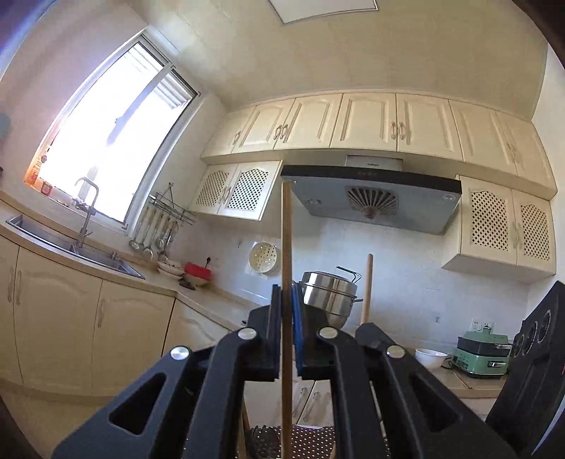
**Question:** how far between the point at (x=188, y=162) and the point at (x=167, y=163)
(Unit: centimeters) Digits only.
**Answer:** 19.2

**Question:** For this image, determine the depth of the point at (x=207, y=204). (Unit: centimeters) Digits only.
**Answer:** 156.7

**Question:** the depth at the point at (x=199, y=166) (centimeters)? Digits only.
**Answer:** 167.2

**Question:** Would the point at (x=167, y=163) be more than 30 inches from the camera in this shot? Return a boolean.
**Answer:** true

